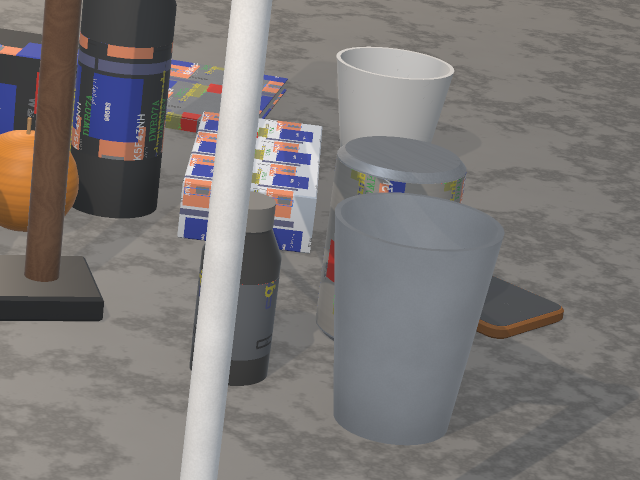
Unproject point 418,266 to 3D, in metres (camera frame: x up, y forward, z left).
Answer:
(-0.013, 0.967, -0.048)

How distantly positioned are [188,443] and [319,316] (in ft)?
1.300

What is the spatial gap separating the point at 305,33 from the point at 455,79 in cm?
16.9

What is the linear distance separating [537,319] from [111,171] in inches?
11.58

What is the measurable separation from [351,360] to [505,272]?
11.61 inches

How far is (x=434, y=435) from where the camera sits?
102.0 centimetres

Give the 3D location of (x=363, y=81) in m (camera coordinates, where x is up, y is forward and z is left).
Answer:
(0.113, 1.403, -0.031)

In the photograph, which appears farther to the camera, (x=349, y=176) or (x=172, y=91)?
(x=172, y=91)

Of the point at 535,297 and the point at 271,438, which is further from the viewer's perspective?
the point at 535,297

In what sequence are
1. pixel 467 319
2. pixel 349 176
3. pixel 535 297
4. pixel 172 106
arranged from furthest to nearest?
pixel 172 106
pixel 535 297
pixel 349 176
pixel 467 319

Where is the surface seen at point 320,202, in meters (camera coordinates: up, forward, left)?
(0.026, 1.366, 0.000)

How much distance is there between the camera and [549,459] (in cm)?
101.9

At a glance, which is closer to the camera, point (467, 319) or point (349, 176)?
point (467, 319)

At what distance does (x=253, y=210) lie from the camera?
3.382 feet

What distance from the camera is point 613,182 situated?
1.495m

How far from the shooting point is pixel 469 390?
3.577 feet

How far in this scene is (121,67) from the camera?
1250 millimetres

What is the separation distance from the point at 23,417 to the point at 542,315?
34.9 cm

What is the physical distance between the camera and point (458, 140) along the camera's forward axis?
1551 mm

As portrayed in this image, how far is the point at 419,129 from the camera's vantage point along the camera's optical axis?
1.421 m

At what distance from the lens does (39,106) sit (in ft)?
3.588

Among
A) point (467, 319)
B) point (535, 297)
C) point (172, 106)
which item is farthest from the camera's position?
point (172, 106)

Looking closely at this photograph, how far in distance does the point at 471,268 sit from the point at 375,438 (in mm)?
106
